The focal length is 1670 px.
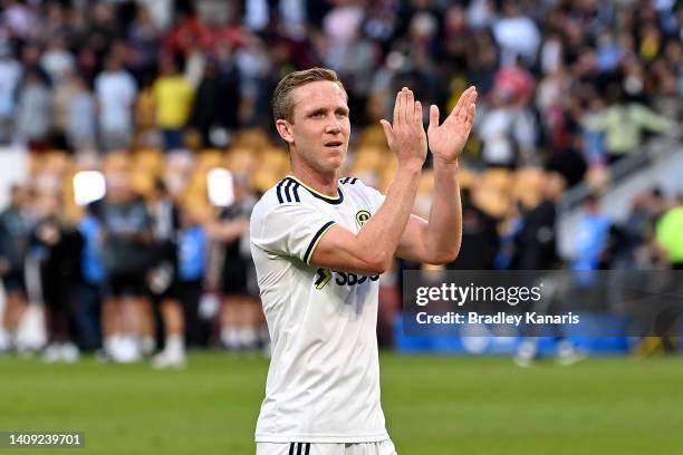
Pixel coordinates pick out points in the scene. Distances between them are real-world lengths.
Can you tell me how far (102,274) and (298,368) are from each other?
60.5 ft

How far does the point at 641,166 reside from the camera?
25.9 meters

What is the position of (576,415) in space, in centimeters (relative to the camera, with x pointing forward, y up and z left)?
(1597, -180, -225)

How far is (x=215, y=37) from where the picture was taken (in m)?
29.4

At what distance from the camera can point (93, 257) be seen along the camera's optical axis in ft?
81.4

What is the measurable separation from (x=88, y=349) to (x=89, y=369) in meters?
3.89

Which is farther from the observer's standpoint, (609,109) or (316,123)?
(609,109)

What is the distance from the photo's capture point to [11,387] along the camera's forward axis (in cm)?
1872

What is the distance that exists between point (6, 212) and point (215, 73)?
4347 millimetres

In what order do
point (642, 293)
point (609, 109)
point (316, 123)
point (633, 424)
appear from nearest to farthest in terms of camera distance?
point (316, 123), point (642, 293), point (633, 424), point (609, 109)

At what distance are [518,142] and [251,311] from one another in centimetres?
524

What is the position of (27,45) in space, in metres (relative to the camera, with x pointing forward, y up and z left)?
(29.11, 3.19, 5.49)

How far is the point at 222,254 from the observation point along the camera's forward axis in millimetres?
24344

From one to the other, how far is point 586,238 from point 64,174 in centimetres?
851

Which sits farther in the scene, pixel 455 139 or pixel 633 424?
pixel 633 424

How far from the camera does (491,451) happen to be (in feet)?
42.9

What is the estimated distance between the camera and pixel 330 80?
6707mm

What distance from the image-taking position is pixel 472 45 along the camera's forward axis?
90.9 feet

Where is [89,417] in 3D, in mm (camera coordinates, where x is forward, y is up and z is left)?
(15617, -1784, 2359)

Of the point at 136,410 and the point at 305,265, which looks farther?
the point at 136,410

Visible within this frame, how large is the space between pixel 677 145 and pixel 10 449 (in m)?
15.2

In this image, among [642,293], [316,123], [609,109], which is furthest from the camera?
[609,109]

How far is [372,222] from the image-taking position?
20.8 feet
